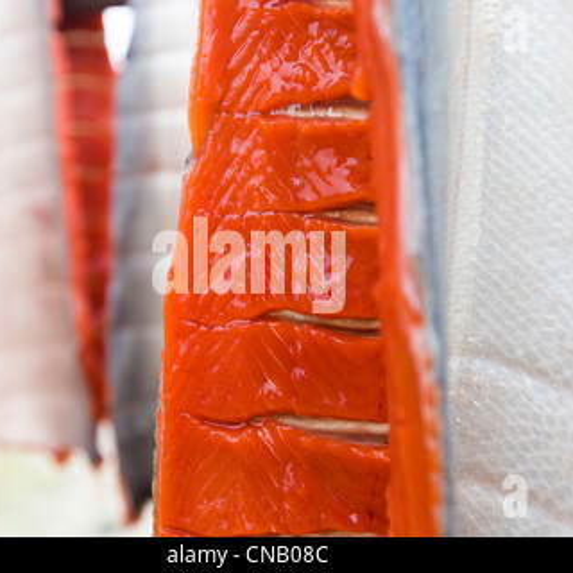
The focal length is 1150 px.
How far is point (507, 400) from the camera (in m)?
0.591
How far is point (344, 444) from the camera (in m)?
0.586
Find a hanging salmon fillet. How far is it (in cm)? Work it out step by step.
Position in the image: (88, 181)
Opposite edges: (81, 17), (95, 418)
Span in pixels = sqrt((95 - 81)^2 + (418 - 17)^2) = 401 px
Physical span ≈ 38.0 cm
Depth = focal length * physical span / span in pixels = 1150 * 38.0 / 401 = 109.0 cm
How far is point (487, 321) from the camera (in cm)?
59.1
